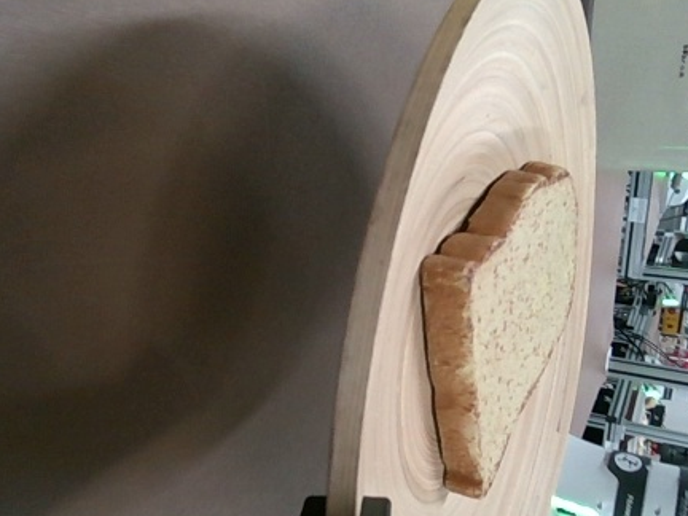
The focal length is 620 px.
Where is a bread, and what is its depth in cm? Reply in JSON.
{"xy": [497, 281], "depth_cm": 21.3}
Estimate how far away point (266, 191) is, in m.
0.243
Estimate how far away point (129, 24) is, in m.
0.178
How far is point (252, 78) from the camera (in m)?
0.228
